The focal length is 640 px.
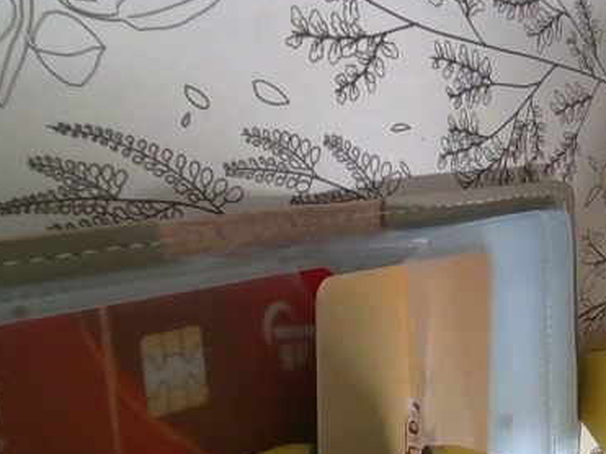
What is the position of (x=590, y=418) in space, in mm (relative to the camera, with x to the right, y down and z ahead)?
(69, 46, 145)

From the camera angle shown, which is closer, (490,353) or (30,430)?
(30,430)

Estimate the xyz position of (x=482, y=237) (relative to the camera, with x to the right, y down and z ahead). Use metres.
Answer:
(0.035, 0.002, 0.122)

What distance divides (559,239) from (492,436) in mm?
44

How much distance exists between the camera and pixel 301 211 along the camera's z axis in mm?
110

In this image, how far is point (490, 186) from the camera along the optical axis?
0.14m

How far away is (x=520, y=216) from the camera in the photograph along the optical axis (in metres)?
0.13

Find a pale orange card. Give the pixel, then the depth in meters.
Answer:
(405, 338), 0.104 meters

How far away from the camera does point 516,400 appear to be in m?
0.13

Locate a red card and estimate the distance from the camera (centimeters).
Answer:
(111, 396), 8.1 centimeters

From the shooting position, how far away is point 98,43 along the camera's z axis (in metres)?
0.09

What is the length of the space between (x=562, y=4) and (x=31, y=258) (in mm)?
134

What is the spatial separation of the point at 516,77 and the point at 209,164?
0.264 feet

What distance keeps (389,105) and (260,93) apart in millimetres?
28

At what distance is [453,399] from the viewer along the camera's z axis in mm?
116

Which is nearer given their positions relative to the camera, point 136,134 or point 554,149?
point 136,134

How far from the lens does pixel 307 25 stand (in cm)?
11.1

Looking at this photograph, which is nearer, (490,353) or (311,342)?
(311,342)

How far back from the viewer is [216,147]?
0.10 metres
